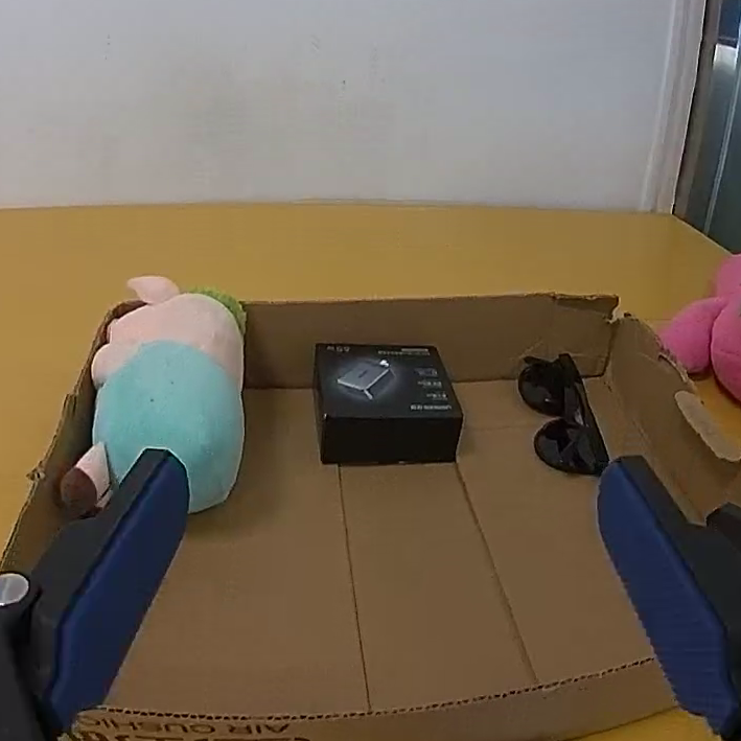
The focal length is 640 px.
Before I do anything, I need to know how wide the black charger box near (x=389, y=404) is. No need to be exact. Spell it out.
Four inches.
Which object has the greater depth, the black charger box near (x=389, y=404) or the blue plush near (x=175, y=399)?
The black charger box.
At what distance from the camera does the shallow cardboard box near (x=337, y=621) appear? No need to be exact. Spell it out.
Thirteen inches.
